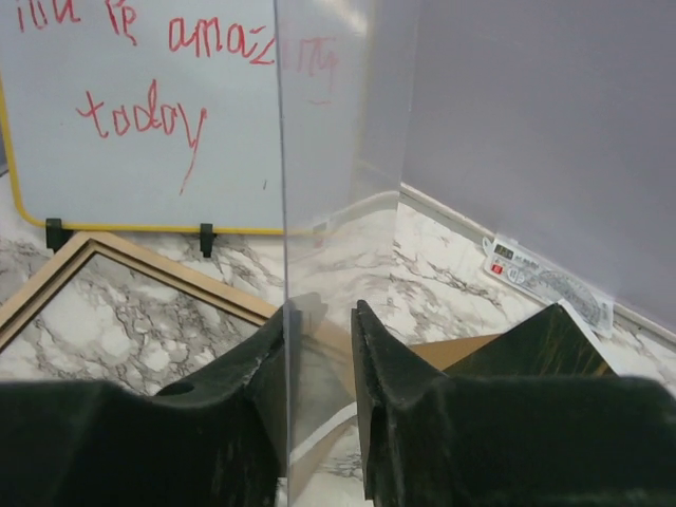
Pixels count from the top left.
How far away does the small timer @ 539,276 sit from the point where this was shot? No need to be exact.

21 inches

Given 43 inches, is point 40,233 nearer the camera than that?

yes

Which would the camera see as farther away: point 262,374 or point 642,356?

point 642,356

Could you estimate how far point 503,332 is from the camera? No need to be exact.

19 inches

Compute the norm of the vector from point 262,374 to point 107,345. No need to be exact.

15 inches

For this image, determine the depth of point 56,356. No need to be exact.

15 inches

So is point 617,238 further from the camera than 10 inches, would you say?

yes

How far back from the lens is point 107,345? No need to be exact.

16 inches

